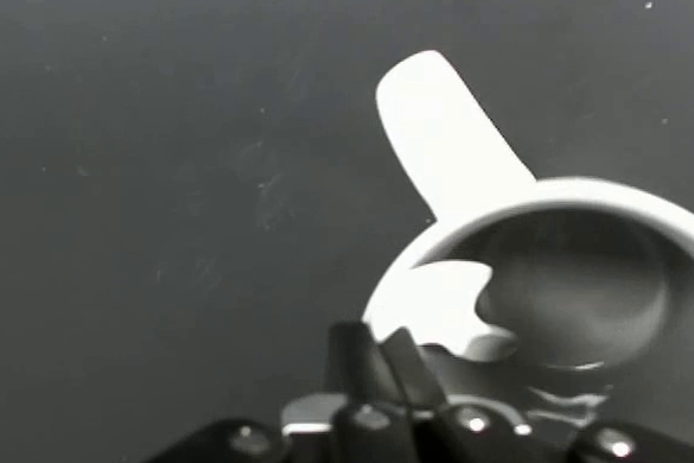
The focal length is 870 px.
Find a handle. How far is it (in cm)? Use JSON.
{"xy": [459, 163], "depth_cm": 29.5}
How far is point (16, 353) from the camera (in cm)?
38.8
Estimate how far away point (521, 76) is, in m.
0.29
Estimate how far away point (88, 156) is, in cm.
35.4
